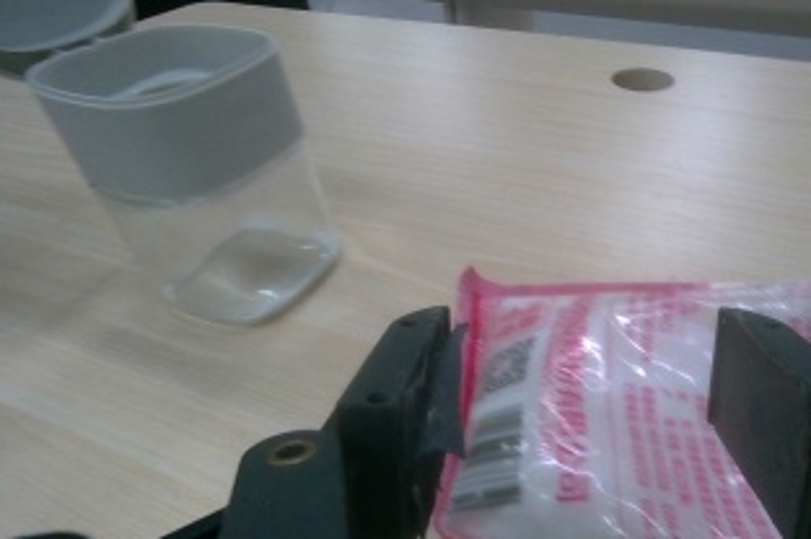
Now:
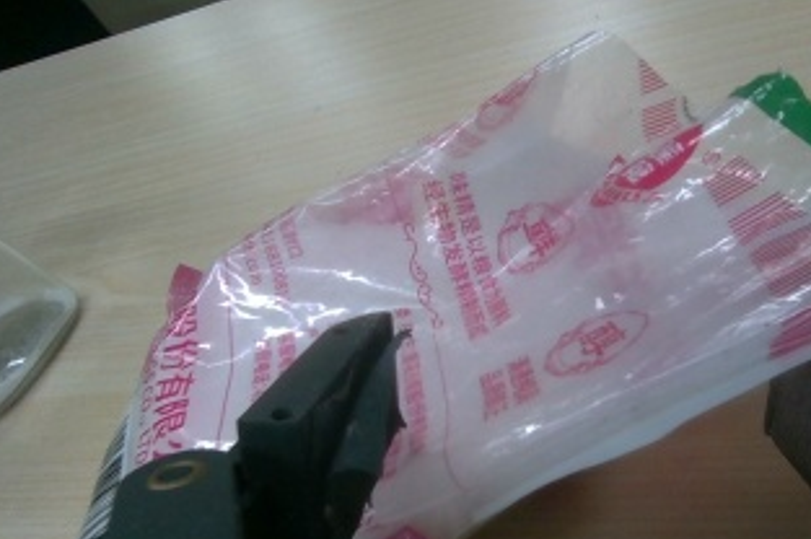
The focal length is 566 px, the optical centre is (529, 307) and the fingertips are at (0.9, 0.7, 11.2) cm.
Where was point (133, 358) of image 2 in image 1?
[383, 320]
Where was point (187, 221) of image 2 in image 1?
[436, 217]
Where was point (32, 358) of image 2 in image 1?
[300, 286]
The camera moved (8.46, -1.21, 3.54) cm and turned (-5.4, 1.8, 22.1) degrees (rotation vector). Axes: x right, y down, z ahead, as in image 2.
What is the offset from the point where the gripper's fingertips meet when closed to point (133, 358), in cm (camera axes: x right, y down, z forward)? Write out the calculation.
Match in image 1: (383, 320)
Lens distortion: small
With the camera's turn undone = (383, 320) rotated by (5.4, -1.8, -22.1) degrees = (370, 326)
Disparity in x = 370 - 133 = 237 px
Pixels from centre = 370 - 529 = -159 px
Depth = (focal length * move right - pixels from centre * move ahead) / disparity = (566 * 8.46 - (-159) * 3.54) / 237 = (4788.36 - (-562.86)) / 237 = 5351.22 / 237 = 22.6 cm
Right of the camera: about -16.0 cm
Down from the camera: about 2.1 cm
From the fingertips = (right, down, depth) - fingertips = (-16.0, 2.1, 22.6) - (0.9, 0.7, 11.2) = (-16.9, 1.4, 11.4) cm
Would closing now pinch that exact spot? no
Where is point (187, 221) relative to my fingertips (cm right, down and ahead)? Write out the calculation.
Match in image 1: (436, 217)
Lens distortion: small
With the camera's turn undone = (436, 217) rotated by (5.4, -1.8, -22.1) degrees = (378, 208)
Disparity in x = 378 - 187 = 191 px
Pixels from centre = 378 - 529 = -151 px
Depth = (focal length * move right - pixels from centre * move ahead) / disparity = (566 * 8.46 - (-151) * 3.54) / 191 = (4788.36 - (-534.54)) / 191 = 5322.9 / 191 = 27.9 cm
Right of the camera: about -17.0 cm
Down from the camera: about -4.3 cm
From the fingertips = (right, down, depth) - fingertips = (-17.0, -4.3, 27.9) - (0.9, 0.7, 11.2) = (-17.9, -5.0, 16.7) cm
Would closing now pinch that exact spot? no
